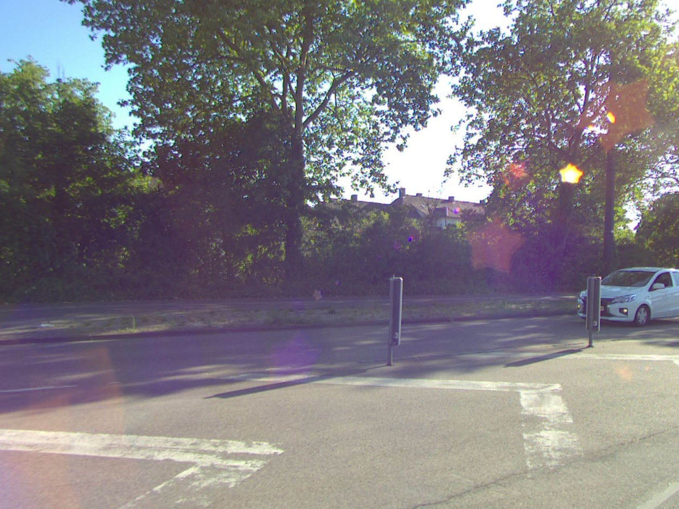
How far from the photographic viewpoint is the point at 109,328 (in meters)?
11.2

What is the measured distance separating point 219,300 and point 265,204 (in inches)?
141

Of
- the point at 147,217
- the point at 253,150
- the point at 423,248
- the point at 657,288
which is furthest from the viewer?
the point at 423,248

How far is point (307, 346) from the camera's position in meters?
9.60

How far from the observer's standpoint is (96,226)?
19090 millimetres

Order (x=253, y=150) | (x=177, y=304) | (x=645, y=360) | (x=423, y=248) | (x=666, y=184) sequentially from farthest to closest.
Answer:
(x=666, y=184)
(x=423, y=248)
(x=253, y=150)
(x=177, y=304)
(x=645, y=360)

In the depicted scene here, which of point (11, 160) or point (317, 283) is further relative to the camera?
point (317, 283)

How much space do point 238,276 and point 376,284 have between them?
5.21m

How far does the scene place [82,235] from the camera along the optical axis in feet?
65.5

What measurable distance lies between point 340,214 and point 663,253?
2218 cm

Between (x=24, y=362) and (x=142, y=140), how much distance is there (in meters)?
13.7

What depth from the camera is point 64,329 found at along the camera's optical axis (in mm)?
10945

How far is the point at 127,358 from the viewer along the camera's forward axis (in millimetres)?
8384

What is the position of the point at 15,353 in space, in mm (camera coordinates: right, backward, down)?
(-5273, -8892, 1562)

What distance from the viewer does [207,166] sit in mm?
18502

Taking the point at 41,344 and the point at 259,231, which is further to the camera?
the point at 259,231

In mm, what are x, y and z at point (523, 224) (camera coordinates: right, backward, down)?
(9140, -26267, -1445)

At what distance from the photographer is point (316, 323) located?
12782 mm

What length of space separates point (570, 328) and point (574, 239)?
14431 millimetres

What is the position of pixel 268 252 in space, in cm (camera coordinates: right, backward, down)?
(-269, -2046, -9)

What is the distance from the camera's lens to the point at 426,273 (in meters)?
22.2

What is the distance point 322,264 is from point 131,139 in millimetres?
8357

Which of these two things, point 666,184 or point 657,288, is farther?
point 666,184
